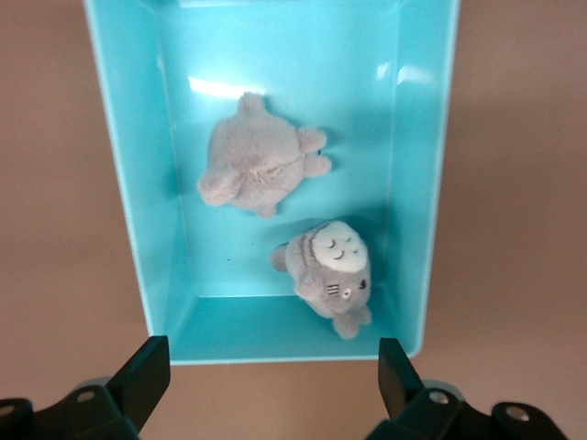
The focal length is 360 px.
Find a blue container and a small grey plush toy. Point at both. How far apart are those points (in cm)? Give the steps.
Blue container: at (358, 69), depth: about 33.3 cm
Small grey plush toy: at (325, 258), depth: about 32.6 cm
Gap across the image: about 18.1 cm
Depth gap = 33.3 - 32.6 = 0.7 cm
Straight-line distance = sqrt(gap across the image^2 + depth gap^2) = sqrt(18.1^2 + 0.7^2) = 18.1 cm
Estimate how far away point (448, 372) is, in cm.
45.1
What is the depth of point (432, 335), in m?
0.432
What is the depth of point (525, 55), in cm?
33.0
